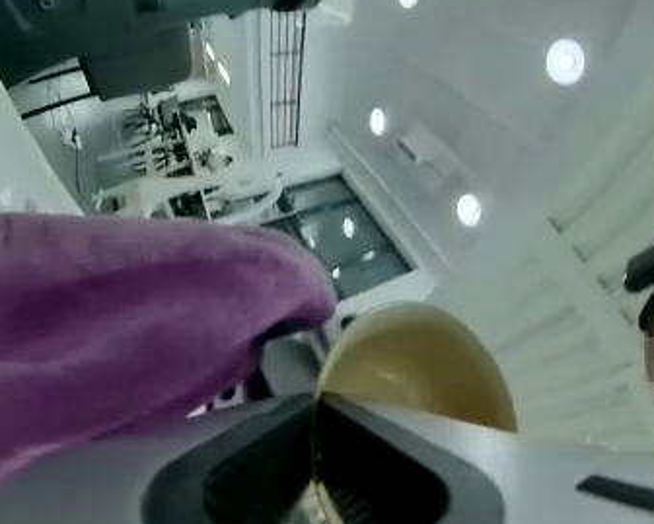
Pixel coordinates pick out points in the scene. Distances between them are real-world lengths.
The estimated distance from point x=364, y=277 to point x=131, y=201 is 4.17 m.
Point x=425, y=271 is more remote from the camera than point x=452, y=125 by 1.02 m.
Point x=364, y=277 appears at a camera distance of 5.44 m.
